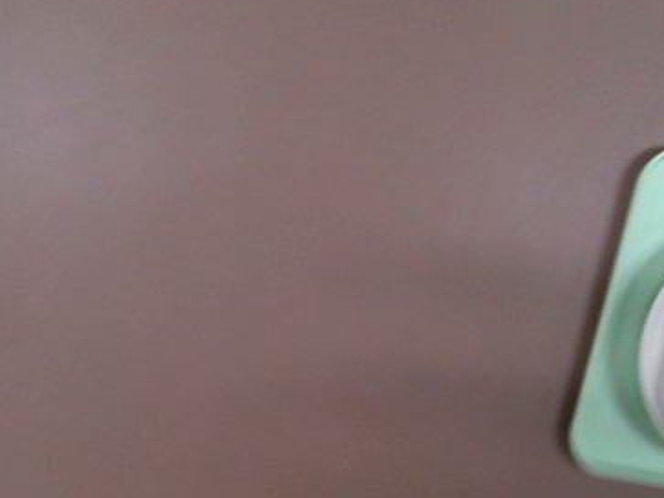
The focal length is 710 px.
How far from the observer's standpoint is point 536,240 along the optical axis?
1.832ft

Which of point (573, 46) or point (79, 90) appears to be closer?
point (79, 90)

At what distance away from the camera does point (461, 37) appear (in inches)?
21.36

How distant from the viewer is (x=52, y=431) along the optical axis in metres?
0.529

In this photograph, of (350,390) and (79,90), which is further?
(350,390)

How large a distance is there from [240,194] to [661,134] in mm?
326

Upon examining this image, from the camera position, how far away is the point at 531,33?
548 millimetres

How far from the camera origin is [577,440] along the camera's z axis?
0.568 metres

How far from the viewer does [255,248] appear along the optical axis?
53.7 centimetres

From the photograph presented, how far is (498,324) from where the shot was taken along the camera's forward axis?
56.0 centimetres

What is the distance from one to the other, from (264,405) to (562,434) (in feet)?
0.794

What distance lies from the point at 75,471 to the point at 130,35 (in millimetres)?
332

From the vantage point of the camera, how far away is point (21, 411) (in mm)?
526

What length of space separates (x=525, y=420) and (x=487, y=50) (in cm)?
28.8

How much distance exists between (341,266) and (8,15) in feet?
0.989

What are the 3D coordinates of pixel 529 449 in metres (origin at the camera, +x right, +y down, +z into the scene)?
(0.159, 0.162, 0.569)

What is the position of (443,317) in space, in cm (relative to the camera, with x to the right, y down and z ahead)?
(8.6, 5.4, 55.5)

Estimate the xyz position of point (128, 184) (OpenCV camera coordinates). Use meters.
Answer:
(-0.151, -0.048, 0.524)

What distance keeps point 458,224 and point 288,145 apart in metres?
0.143

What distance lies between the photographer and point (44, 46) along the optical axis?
51.2 cm

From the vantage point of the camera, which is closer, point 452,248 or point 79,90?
point 79,90
